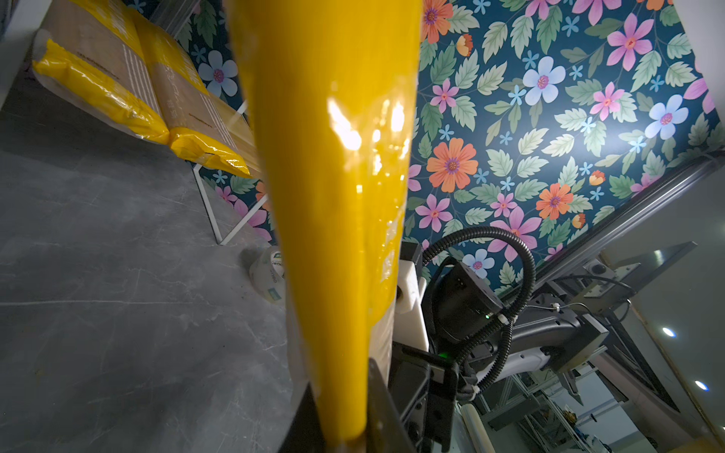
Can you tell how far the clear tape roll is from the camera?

471 mm.

